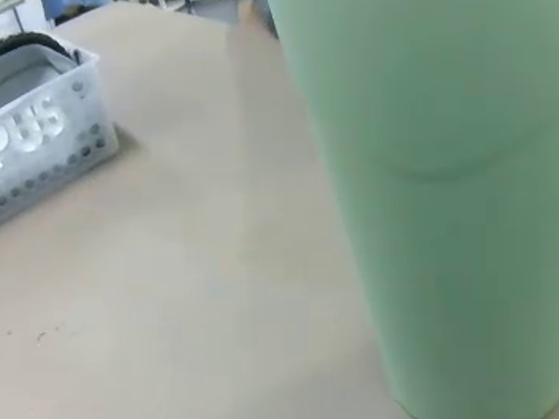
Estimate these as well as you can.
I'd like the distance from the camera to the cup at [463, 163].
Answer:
approximately 105 mm
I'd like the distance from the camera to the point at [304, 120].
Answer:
approximately 387 mm
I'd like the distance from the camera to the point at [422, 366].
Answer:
approximately 152 mm
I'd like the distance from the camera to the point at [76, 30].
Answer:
approximately 930 mm
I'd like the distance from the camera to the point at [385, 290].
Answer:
approximately 142 mm
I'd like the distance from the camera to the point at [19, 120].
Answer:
approximately 363 mm
